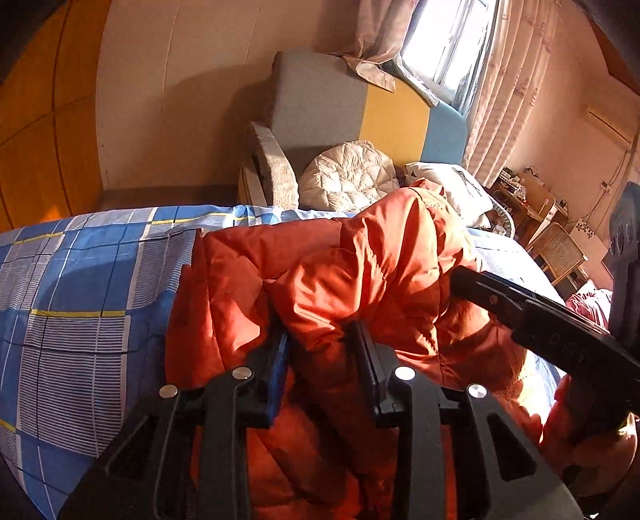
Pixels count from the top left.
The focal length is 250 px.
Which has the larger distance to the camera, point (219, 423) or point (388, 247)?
point (388, 247)

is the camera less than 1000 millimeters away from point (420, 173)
yes

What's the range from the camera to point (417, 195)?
about 156 millimeters

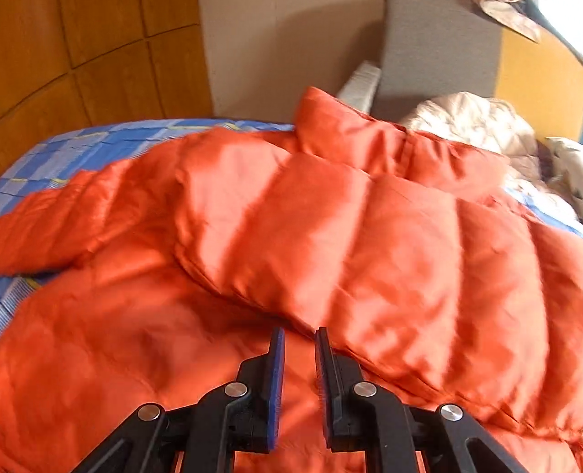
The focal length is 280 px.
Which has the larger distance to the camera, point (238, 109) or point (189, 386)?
point (238, 109)

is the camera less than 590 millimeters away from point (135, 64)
no

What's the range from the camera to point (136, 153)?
about 354 millimeters

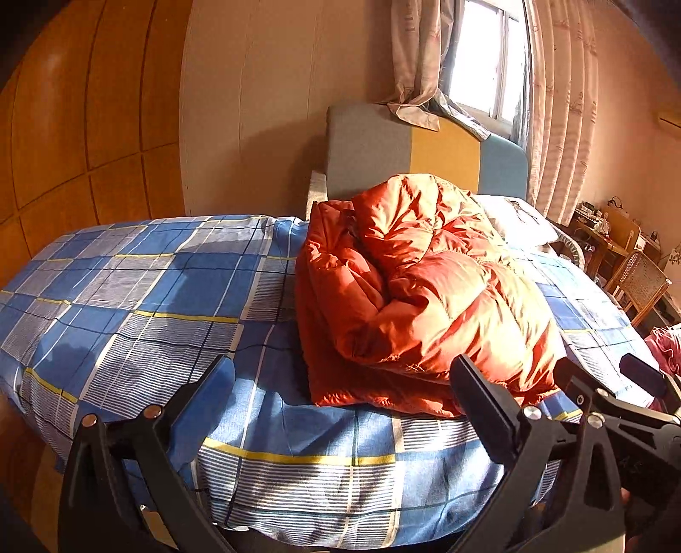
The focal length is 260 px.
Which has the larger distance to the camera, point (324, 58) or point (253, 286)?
point (324, 58)

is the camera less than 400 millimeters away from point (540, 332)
yes

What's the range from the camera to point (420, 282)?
about 176 millimeters

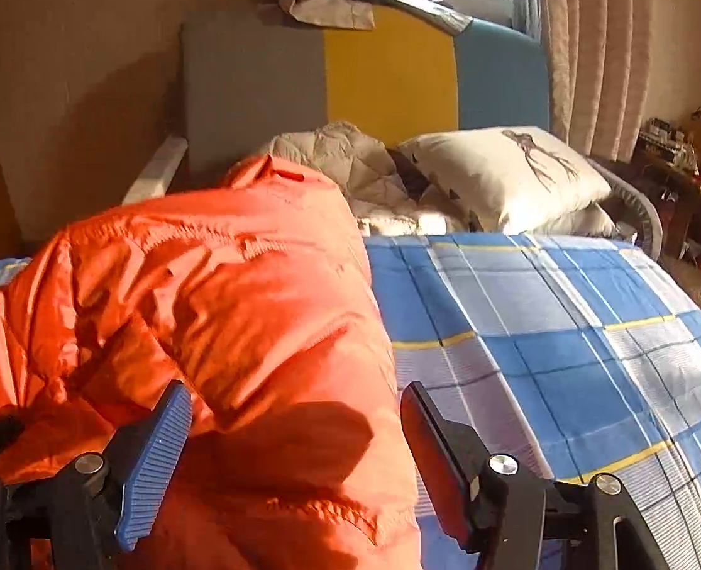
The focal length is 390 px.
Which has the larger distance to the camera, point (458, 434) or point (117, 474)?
point (458, 434)

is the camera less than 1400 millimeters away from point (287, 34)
yes

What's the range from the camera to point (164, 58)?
about 1023 millimeters

